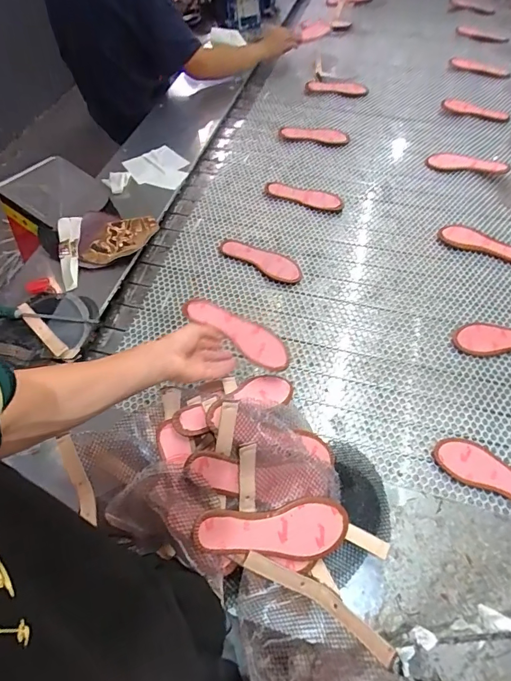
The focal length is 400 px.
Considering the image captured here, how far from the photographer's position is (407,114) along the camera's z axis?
1.394 m

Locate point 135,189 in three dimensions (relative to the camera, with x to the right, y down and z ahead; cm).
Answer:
(-33.1, -41.7, 111.1)

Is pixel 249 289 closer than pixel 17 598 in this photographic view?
No

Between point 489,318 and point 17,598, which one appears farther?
point 489,318

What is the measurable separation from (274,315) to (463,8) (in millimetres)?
1923

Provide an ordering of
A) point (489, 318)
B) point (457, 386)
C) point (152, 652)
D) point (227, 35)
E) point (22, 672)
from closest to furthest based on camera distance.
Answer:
point (22, 672)
point (152, 652)
point (457, 386)
point (489, 318)
point (227, 35)

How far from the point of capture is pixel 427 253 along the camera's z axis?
1.015 metres

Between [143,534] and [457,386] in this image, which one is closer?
[143,534]

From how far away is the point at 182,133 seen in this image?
4.310 ft

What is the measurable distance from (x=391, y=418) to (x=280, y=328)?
0.994 ft

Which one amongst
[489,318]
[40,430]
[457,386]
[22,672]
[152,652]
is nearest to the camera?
[22,672]

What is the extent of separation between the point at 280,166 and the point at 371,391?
0.757 meters

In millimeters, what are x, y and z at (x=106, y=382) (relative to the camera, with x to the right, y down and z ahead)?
(-181, 51, 489)

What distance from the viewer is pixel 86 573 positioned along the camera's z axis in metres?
0.296

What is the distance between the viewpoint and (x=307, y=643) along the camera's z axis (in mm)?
553

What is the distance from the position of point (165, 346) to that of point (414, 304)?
61.4 centimetres

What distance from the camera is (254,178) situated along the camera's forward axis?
1188 millimetres

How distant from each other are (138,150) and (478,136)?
108.0 centimetres

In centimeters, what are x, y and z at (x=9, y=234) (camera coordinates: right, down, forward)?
(-123.1, -53.2, 201.2)

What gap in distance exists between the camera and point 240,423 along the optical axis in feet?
2.010

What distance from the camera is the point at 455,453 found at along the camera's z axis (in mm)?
735

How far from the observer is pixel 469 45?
1835 mm

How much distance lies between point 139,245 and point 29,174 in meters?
0.565
